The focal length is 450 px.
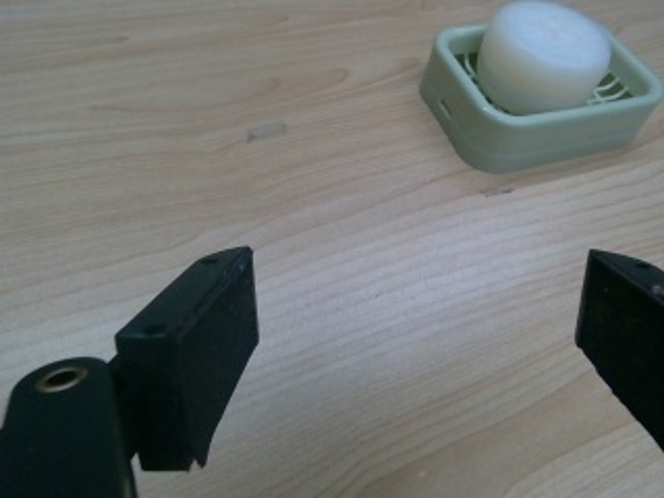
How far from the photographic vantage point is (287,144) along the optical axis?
0.238 meters

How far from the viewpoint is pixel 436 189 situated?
8.97 inches

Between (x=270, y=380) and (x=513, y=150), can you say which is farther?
(x=513, y=150)

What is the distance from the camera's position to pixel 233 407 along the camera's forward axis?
0.166 m

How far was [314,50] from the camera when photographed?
0.932ft

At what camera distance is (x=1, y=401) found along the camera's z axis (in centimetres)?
16.4

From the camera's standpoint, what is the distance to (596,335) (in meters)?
0.087

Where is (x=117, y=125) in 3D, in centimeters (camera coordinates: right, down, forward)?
(-10.8, -6.3, 23.8)

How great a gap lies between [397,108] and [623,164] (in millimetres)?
136

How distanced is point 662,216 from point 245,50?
0.258 meters

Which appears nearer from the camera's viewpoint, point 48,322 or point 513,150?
point 48,322

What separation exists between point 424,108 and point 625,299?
0.675 ft

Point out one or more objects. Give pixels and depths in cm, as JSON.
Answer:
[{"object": "soap", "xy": [544, 54], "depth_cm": 21.2}, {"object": "dish", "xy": [559, 135], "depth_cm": 22.6}]

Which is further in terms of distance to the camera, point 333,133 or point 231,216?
point 333,133

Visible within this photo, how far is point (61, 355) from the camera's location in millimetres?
174

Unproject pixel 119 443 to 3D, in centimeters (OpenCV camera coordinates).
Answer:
(-2.4, 2.2, 5.4)

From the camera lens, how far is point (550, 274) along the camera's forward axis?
204 millimetres

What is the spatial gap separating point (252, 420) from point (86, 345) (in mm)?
69
